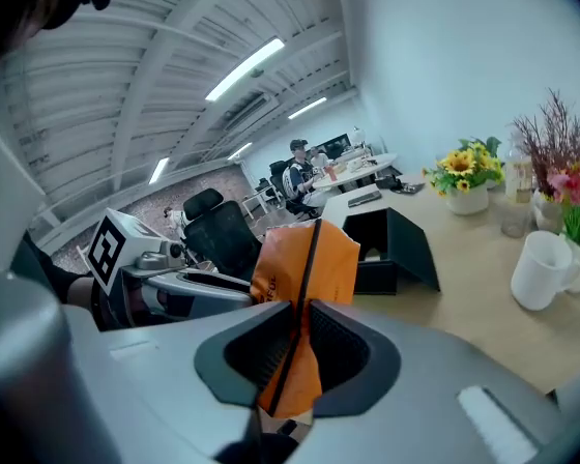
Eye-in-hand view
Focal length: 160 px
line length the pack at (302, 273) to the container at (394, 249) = 0.2 meters.
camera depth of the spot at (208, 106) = 2.5 meters.
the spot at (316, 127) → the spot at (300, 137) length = 0.6 meters.
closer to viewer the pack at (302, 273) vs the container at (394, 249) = The pack.
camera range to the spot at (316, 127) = 4.3 meters.
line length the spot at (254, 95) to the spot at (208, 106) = 1.1 meters.
